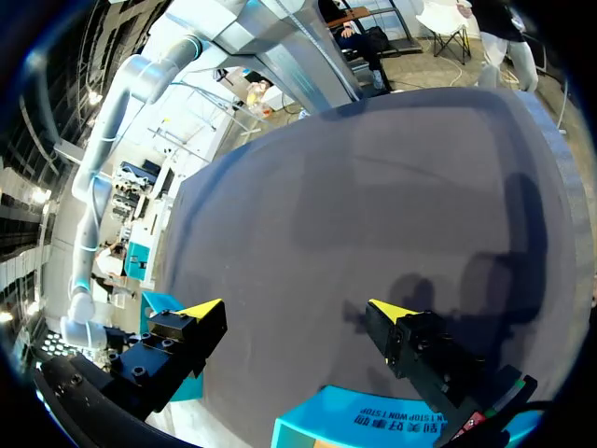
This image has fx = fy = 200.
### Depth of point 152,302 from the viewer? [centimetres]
50.9 cm

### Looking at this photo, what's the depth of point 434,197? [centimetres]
26.9 cm

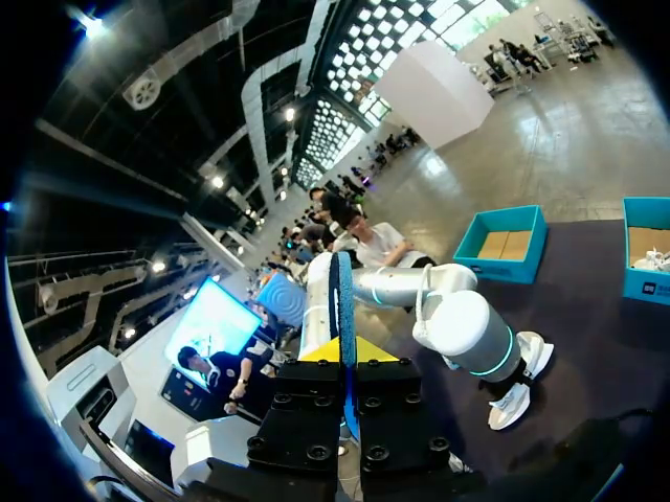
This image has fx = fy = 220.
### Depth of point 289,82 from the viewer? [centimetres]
486.1 cm

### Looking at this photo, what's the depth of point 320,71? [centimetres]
545.1 cm

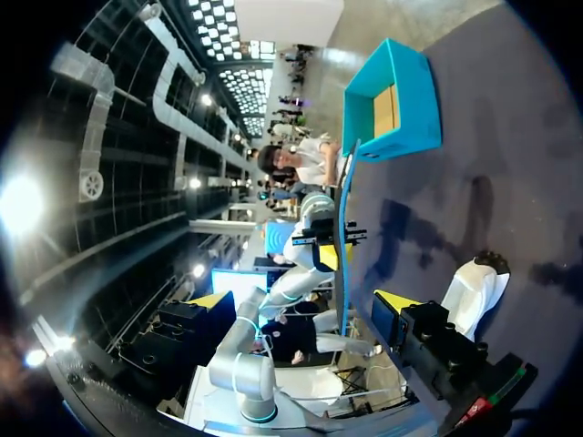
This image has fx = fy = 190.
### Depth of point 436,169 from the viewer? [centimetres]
37.8 cm

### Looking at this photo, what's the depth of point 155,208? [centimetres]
411.4 cm

